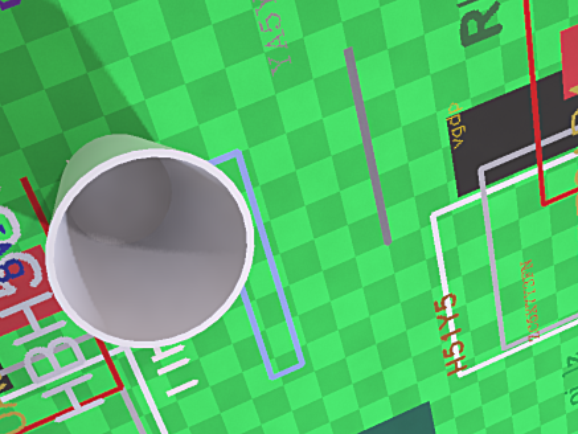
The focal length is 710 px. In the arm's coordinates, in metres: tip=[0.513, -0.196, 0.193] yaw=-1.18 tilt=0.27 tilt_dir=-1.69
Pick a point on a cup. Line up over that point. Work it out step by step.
Cup: at (146, 242)
Going straight down, the gripper lands at: (30, 172)
Offset right in the picture ≈ 0.052 m
Offset up in the picture ≈ -0.037 m
Picture right, in the arm's axes = (cos(yaw), sin(yaw)) = (cos(-1.18), sin(-1.18)) = (0.381, -0.925)
Picture up, in the arm's axes = (-sin(yaw), cos(yaw)) = (0.925, 0.381)
Move = offset right × picture right + offset up × picture up = 0.052 × (0.381, -0.925) + (-0.037) × (0.925, 0.381) = (-0.014, -0.062) m
Goal = tip + move = (0.513, -0.196) + (-0.014, -0.062) = (0.499, -0.258) m
Distance to move = √((-0.014)² + (-0.062)²) = 0.064 m
Lined up to begin with (within 0.02 m)? 0.064 ≥ 0.02, so no
